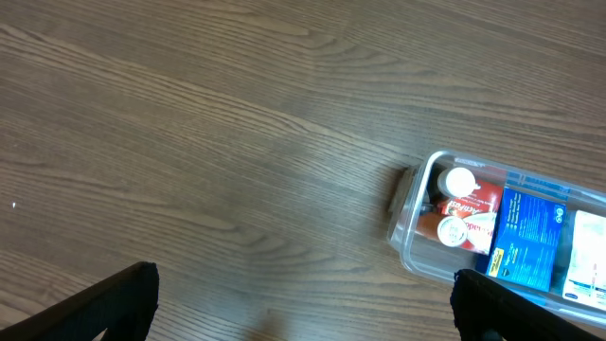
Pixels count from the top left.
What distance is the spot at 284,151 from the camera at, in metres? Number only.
0.415
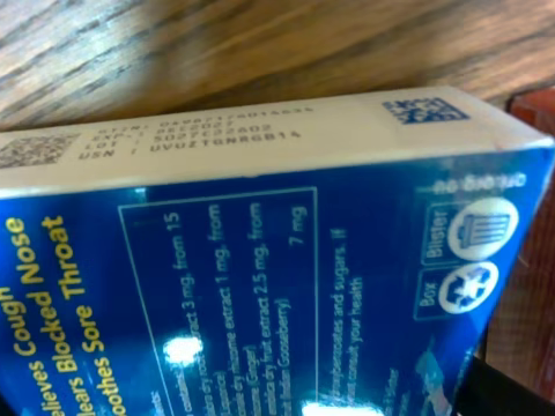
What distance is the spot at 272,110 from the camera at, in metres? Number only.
0.066
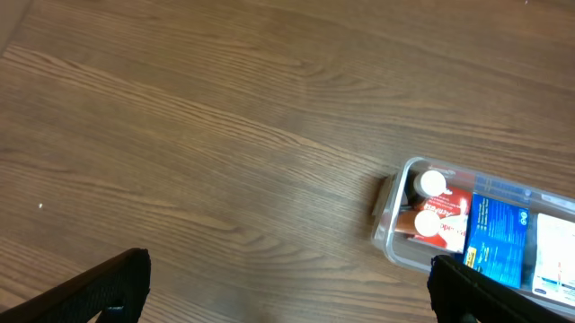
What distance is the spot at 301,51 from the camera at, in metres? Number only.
0.486
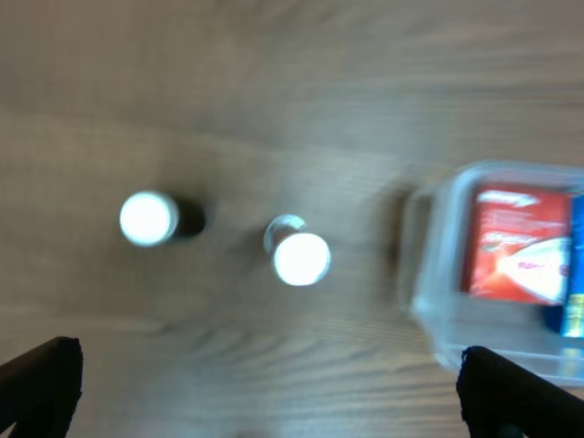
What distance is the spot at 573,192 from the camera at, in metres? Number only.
0.318
